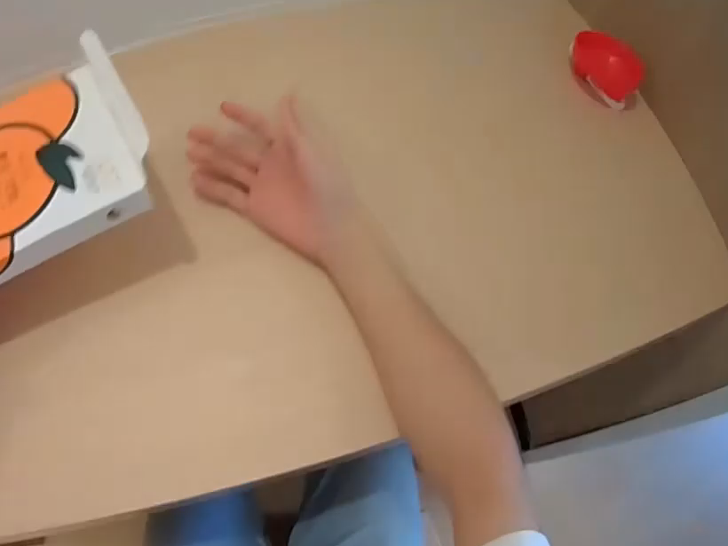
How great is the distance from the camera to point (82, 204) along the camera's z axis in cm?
35.4

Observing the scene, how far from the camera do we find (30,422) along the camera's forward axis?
0.390m

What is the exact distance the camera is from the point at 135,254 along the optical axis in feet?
1.521

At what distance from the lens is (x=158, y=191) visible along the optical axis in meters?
0.492

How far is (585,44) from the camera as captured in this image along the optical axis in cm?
62.6

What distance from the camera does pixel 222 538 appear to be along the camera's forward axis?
0.574 m

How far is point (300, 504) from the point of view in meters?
0.670

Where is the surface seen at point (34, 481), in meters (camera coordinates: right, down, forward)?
(-0.268, 0.174, 0.370)

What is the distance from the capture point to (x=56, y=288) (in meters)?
0.435

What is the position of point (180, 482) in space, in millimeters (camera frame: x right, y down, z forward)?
(-143, 170, 401)

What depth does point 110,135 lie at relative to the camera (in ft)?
1.228

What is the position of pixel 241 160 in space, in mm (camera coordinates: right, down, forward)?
(-108, -104, 487)
